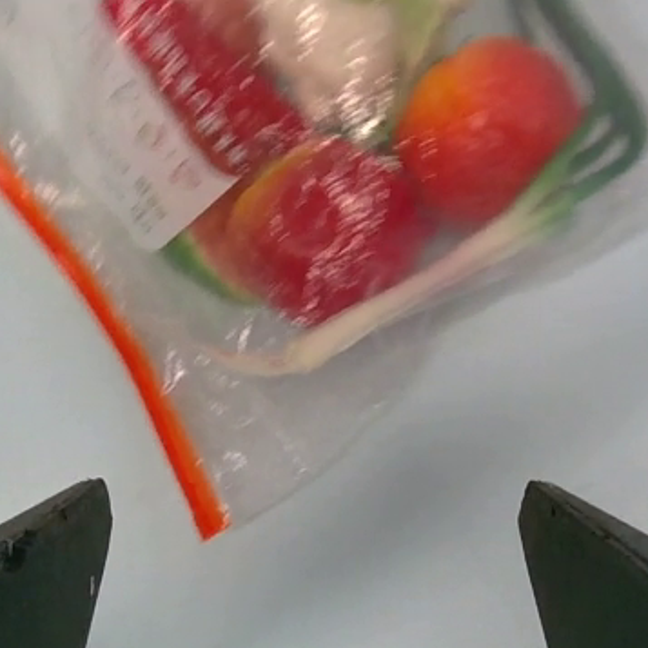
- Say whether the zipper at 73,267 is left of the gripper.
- yes
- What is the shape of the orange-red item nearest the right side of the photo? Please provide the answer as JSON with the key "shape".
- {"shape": "round"}
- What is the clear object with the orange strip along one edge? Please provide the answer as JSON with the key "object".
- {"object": "plastic bag"}
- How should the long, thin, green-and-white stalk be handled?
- Gently, without bending or crushing it.
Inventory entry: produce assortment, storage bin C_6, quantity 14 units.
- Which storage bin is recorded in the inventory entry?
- Bin C_6
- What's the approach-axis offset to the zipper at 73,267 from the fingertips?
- The forward offset of the zipper at 73,267 from the gripper's fingertips along the approach axis is 179 mm.
